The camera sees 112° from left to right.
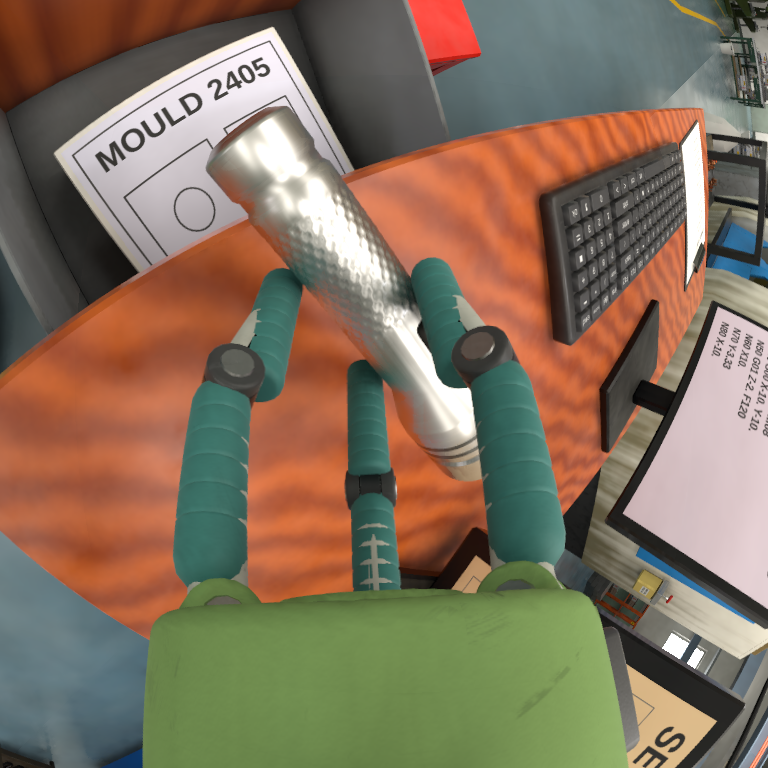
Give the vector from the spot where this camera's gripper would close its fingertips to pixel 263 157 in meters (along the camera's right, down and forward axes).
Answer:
(-0.023, -0.040, -0.044)

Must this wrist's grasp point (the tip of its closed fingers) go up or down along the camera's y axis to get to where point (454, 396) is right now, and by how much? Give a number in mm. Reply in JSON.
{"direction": "down", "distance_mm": 21}

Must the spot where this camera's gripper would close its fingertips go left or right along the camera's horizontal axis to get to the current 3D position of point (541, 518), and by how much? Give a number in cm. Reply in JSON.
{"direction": "right", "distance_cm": 3.4}

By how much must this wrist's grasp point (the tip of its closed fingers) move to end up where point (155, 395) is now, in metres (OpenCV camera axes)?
(-0.092, 0.022, 0.023)

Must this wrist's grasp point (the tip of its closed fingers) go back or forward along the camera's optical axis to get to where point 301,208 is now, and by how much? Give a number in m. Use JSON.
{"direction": "back", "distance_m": 0.033}

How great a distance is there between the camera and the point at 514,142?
0.227 m

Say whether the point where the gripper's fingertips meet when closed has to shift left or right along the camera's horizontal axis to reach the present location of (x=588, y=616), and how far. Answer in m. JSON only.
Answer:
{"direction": "right", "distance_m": 0.036}

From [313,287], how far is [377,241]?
0.024m

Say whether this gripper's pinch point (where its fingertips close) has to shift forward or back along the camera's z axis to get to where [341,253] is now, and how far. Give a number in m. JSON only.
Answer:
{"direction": "back", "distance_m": 0.023}

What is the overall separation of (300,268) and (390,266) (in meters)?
0.027

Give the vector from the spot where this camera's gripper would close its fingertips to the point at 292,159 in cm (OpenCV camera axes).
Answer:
(-1.6, -4.1, -4.0)

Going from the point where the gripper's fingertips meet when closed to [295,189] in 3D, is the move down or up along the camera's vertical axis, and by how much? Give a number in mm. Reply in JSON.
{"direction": "up", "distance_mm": 34}

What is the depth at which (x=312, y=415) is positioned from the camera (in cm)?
20.6

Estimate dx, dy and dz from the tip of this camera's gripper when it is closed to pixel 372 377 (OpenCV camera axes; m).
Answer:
(0.004, 0.014, 0.017)

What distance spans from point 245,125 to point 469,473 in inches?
6.09

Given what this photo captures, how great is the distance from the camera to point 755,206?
53.56 inches

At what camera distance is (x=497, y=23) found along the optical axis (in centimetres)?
93.1

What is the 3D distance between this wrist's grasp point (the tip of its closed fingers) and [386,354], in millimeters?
11

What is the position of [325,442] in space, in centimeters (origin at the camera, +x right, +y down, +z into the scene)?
(-3.3, 3.3, 21.7)

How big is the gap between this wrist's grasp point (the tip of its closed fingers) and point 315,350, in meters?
0.071
